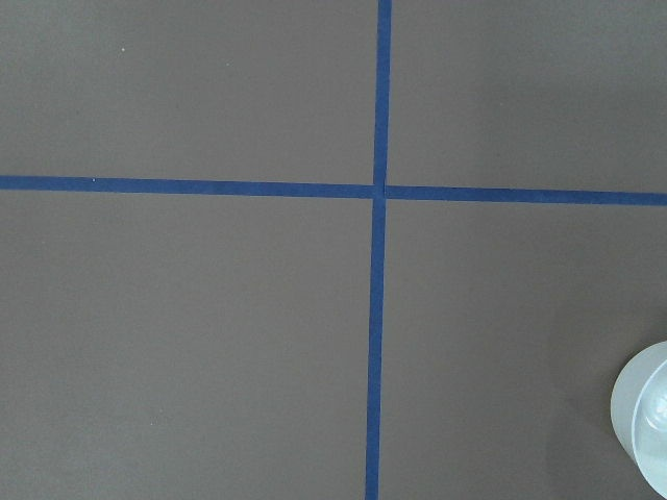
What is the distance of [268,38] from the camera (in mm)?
347

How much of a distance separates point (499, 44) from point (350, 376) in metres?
0.267

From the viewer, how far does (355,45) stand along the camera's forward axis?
0.350 metres

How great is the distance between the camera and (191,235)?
350 millimetres

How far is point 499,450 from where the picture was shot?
1.194 ft

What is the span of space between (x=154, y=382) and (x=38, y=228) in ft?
0.454

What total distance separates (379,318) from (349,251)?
5.4 cm

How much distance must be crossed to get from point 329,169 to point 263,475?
9.08 inches

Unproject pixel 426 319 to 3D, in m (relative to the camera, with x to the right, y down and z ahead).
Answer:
(0.069, 0.049, 0.359)

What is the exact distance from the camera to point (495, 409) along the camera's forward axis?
0.363 metres

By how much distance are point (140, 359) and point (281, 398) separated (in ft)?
0.349

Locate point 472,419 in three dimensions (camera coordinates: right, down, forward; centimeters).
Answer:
(10.4, 12.5, 36.3)

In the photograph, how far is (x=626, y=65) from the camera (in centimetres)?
35.8

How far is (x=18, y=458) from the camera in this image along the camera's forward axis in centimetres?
35.0

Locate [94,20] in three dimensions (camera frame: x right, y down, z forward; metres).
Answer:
(-0.170, -0.165, 0.343)

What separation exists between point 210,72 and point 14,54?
0.139 meters

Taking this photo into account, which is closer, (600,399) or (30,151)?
(30,151)

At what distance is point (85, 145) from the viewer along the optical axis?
34.5cm

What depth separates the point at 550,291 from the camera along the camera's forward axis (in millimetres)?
362
